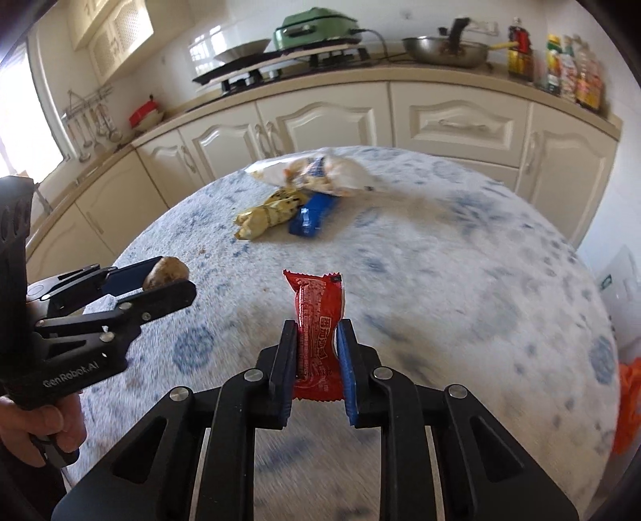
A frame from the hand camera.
Question: Point to the red snack wrapper, then give the depth in centimetres.
Answer: x=319, y=317, 12.0 centimetres

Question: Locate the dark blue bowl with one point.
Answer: Dark blue bowl not visible

Question: Compare the depth of the spot at pixel x=344, y=347 and the spot at pixel x=188, y=290; which is closer to the camera?
Answer: spot at pixel x=344, y=347

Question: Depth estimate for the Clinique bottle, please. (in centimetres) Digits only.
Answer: No Clinique bottle in view

Question: dist the spot at pixel x=146, y=231 to the spot at pixel x=230, y=179? (in centimetres) Digits only.
Answer: 15.3

